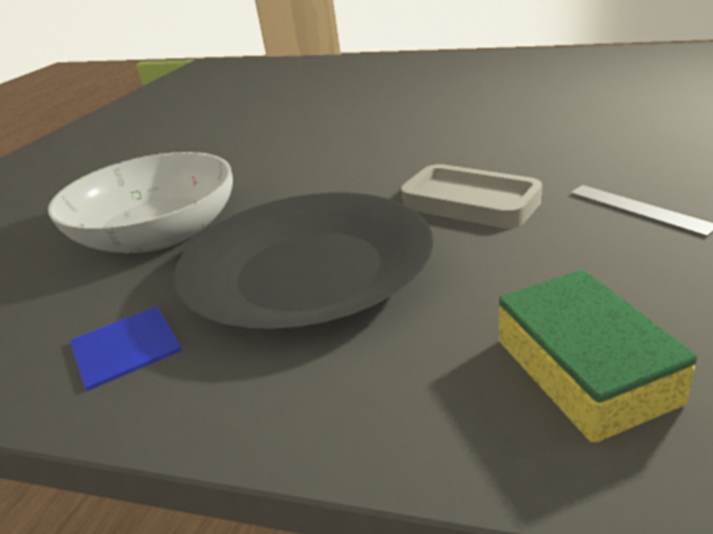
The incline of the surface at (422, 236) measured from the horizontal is 25°.
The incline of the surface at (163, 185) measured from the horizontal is 45°.
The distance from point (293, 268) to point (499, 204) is 0.182 m.
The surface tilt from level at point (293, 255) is 0°.
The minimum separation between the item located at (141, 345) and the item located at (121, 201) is 0.066 m.
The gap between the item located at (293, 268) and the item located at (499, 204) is 0.026 m.
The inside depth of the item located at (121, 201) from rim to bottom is 0.036 m.
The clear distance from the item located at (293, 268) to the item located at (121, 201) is 0.011 m.
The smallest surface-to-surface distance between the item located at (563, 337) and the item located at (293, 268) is 0.067 m.
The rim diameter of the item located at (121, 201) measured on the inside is 0.146 m.
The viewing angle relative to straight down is 58°.
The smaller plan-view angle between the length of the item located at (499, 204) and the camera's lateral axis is 35°.
